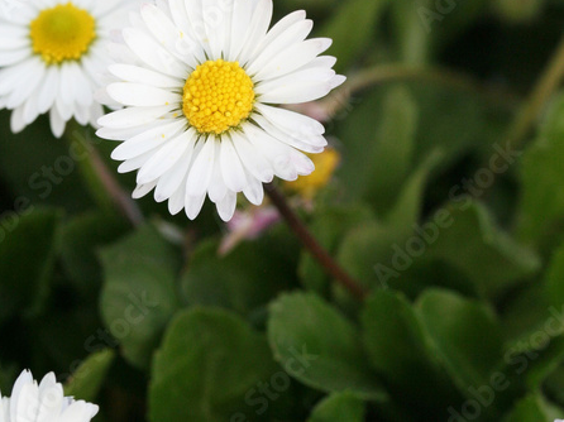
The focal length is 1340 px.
the white daisy located at 216,95 distance to camera = 12.7cm
camera depth of the yellow disc floret located at 218,96 = 12.7cm
camera range to the green leaf located at 139,291 = 15.4cm
depth at the surface at 101,29 = 14.2cm
relative depth the surface at 86,156 wrt the surface at 130,70 = 3.1cm
the surface at 5,313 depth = 16.5cm
the green leaf located at 139,291 to the yellow disc floret located at 218,96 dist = 3.6cm
Distance (the surface at 101,29, the white daisy located at 216,95) = 2.1cm
